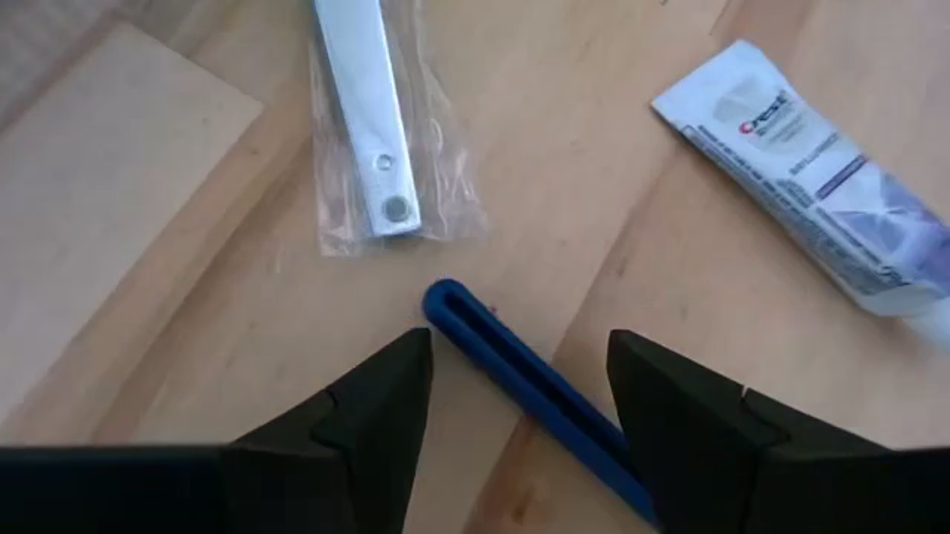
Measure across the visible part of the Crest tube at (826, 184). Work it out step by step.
Actual size: about 2.8 cm
Endpoints: (785, 228), (860, 149)
Size in the image = sqrt((860 - 785)^2 + (228 - 149)^2) = 109 px
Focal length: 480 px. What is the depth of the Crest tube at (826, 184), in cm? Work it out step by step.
Distance = focal length * actual size / size in the image = 480 * 2.8 / 109 = 12.3 cm
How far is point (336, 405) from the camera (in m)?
0.07
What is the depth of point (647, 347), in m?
0.09
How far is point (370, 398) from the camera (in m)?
0.07
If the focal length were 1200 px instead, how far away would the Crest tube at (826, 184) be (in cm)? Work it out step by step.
Distance = focal length * actual size / size in the image = 1200 * 2.8 / 109 = 30.8 cm
